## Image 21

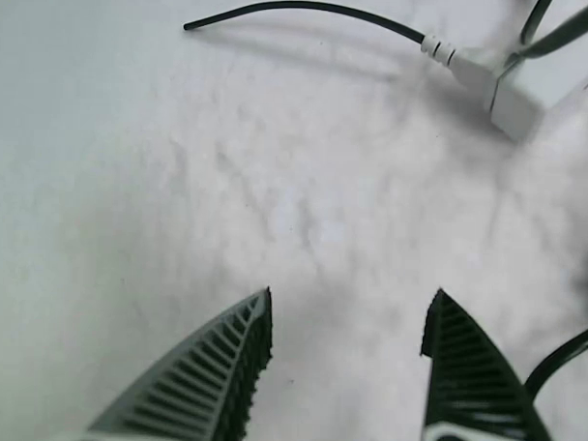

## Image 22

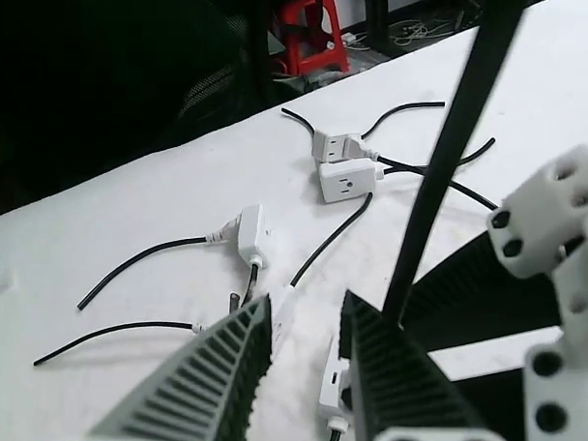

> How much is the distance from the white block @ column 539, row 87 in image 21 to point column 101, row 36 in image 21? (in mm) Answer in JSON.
{"answer_mm": 186}
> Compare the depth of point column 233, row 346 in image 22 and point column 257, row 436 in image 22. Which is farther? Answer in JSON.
{"answer": "point column 257, row 436 in image 22"}
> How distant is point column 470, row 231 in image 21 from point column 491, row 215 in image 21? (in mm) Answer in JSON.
{"answer_mm": 9}
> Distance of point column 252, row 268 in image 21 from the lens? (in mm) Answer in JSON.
{"answer_mm": 167}
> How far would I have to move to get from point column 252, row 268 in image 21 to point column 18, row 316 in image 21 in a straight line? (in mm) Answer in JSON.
{"answer_mm": 103}
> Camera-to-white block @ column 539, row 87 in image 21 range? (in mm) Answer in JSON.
{"answer_mm": 134}
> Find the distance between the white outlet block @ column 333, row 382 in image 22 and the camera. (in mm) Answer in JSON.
{"answer_mm": 261}
